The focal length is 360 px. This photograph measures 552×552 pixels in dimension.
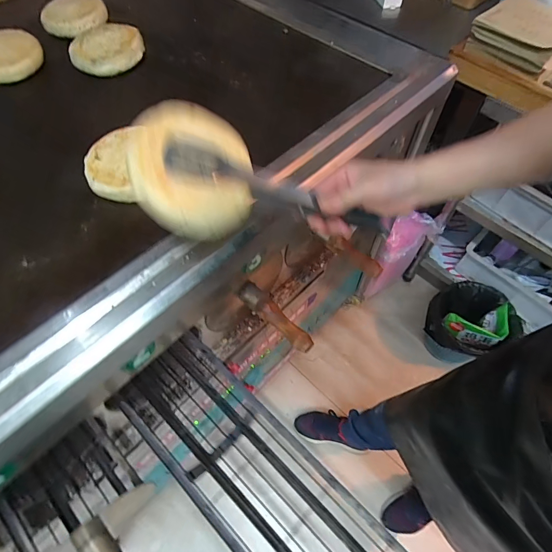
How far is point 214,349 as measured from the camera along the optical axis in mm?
715

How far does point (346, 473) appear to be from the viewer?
1.131 metres

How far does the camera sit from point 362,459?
3.742 ft

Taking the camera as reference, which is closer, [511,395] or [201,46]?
[511,395]

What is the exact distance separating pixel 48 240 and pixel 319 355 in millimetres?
1031

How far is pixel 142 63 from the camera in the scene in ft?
2.172

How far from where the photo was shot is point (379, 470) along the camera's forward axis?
1129mm

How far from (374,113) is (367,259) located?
24.9 centimetres

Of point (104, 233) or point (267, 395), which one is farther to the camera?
point (267, 395)

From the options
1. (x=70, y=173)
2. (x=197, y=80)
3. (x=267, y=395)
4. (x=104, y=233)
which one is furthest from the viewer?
(x=267, y=395)

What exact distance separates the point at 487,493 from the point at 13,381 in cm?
63.9

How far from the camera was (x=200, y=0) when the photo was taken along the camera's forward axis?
801mm

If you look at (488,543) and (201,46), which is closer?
(488,543)

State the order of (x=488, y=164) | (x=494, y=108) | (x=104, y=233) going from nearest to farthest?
(x=488, y=164) < (x=104, y=233) < (x=494, y=108)

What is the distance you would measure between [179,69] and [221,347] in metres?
0.526

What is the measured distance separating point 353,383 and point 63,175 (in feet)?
3.516

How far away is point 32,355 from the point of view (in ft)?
1.200

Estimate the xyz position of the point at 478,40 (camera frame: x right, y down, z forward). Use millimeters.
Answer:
(432, -500, 769)

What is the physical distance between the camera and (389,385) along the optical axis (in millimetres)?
1239

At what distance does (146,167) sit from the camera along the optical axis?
322mm

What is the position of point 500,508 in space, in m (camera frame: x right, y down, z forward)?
(0.320, 0.331, 0.516)

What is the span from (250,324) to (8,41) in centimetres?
66.2

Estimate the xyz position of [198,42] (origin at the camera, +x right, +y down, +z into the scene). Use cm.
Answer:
(-14.5, -43.9, 68.0)
